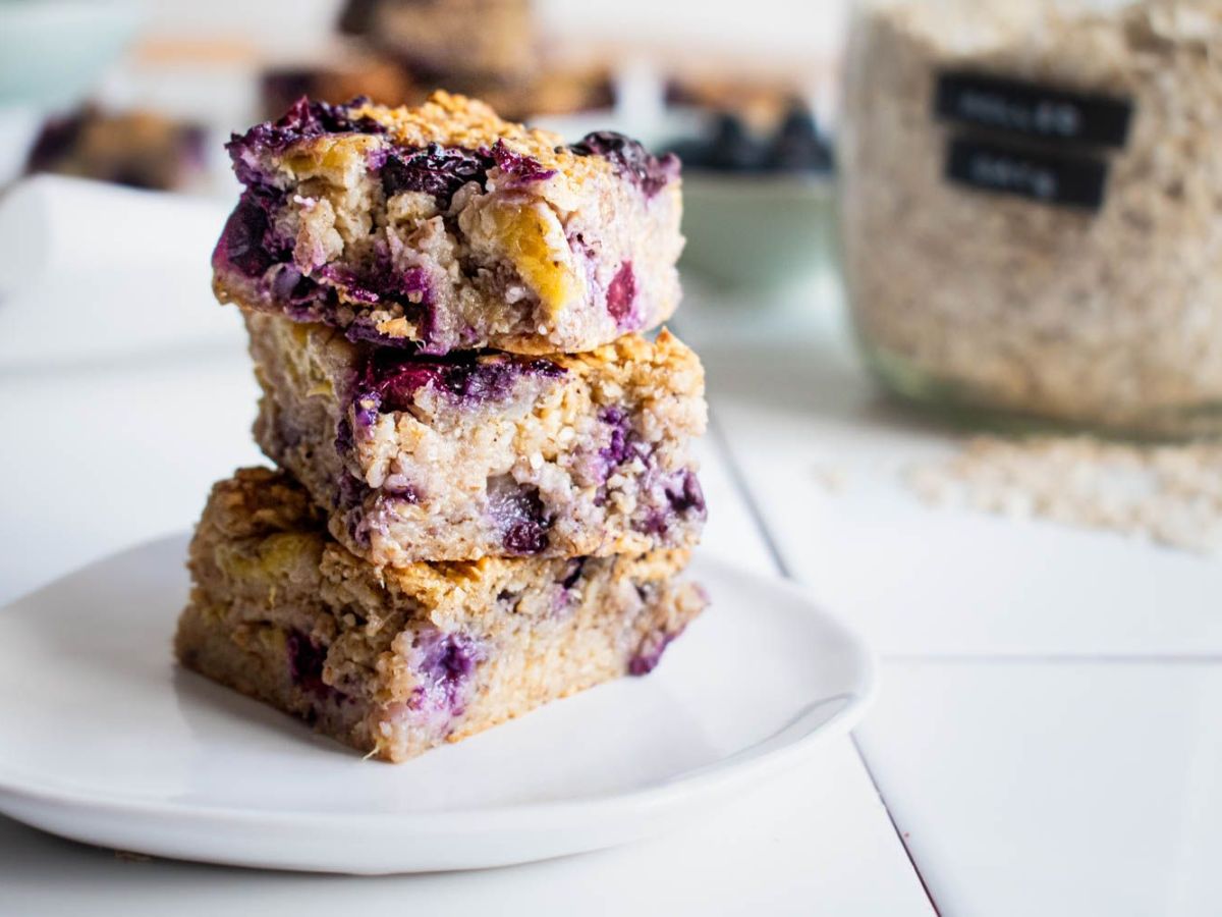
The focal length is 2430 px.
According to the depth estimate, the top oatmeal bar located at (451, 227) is 0.373 m from the camera.
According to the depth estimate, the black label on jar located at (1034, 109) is 0.550 m from the camera.
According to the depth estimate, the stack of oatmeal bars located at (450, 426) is 0.378 m from the camera.
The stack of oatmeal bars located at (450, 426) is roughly 0.069 m across.
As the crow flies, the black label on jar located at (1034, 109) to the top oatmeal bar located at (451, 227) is 0.219 m.
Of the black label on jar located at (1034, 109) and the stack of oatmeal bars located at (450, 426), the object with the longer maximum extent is the stack of oatmeal bars.
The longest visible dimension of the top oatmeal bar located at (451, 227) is 0.069 m.
